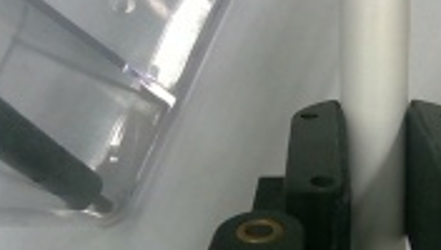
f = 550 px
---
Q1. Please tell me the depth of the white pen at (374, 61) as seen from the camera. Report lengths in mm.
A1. Approximately 87 mm.

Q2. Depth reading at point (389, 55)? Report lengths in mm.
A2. Approximately 87 mm.

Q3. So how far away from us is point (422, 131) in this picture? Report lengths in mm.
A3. Approximately 84 mm.

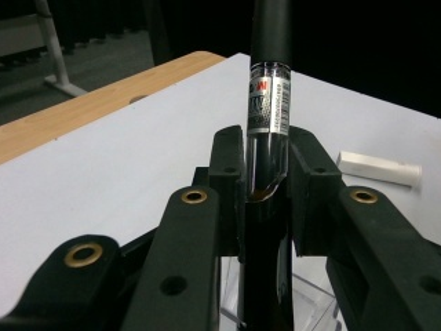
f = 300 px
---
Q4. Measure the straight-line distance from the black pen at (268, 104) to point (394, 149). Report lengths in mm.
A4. Approximately 374 mm.

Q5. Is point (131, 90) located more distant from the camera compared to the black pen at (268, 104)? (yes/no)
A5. Yes.

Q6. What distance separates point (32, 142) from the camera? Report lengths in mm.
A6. Approximately 371 mm.

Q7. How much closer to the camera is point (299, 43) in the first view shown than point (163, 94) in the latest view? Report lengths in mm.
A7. 279 mm.

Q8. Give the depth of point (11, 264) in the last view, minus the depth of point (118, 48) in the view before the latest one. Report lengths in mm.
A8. 51 mm.

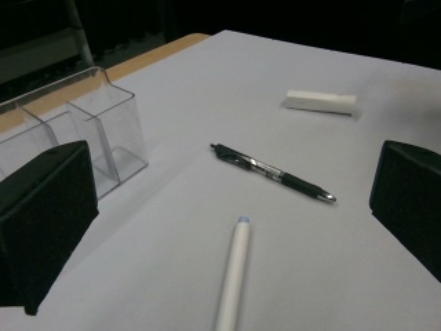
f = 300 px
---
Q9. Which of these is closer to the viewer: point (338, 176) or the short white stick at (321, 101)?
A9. Point (338, 176).

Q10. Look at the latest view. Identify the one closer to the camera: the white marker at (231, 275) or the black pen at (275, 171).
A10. The white marker.

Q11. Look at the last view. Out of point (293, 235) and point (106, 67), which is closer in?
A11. Point (293, 235).

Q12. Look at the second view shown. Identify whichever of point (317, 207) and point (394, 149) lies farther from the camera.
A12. Point (394, 149).

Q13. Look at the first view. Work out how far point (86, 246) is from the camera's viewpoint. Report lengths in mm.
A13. Approximately 172 mm.

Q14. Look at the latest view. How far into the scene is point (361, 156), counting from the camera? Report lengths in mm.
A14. Approximately 337 mm.

